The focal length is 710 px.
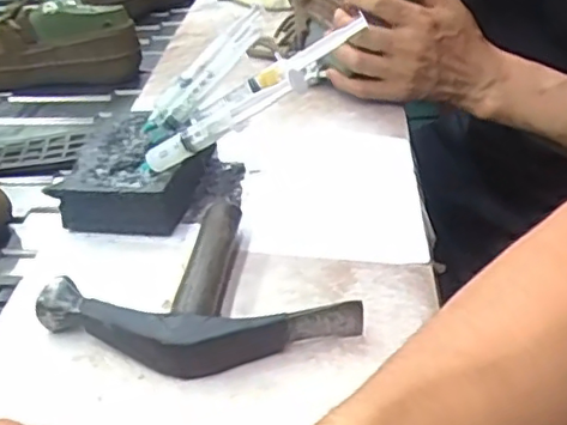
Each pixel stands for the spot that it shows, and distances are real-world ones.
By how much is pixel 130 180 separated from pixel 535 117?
0.369 m

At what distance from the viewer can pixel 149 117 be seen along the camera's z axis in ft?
1.783

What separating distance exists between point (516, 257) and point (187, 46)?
573mm

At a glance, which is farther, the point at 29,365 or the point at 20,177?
the point at 20,177

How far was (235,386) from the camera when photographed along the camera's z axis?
1.177 ft

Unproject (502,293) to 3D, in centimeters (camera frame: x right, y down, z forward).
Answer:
(8.8, 3.3, 28.7)

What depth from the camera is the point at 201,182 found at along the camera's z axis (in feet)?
1.712

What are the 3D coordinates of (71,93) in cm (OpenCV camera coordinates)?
(-25.2, -14.1, 83.3)

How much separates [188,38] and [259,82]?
36.3 cm

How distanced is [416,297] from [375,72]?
0.262m

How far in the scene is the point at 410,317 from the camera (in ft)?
1.285

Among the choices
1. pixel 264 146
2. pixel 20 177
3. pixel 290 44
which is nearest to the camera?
pixel 264 146

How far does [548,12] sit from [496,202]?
0.714 ft

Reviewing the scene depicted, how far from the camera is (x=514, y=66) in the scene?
2.039ft

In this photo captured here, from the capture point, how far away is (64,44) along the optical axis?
0.832 m

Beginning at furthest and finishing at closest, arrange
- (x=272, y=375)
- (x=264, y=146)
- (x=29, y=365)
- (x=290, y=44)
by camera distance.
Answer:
(x=290, y=44) → (x=264, y=146) → (x=29, y=365) → (x=272, y=375)

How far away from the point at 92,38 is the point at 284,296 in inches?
21.20

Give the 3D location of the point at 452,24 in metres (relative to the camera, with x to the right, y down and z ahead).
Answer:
(0.144, -0.161, 0.602)

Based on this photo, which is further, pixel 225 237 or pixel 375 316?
pixel 225 237

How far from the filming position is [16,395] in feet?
1.302

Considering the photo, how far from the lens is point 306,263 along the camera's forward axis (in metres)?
0.432

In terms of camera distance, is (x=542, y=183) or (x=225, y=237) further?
(x=542, y=183)

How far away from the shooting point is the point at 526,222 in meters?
0.788
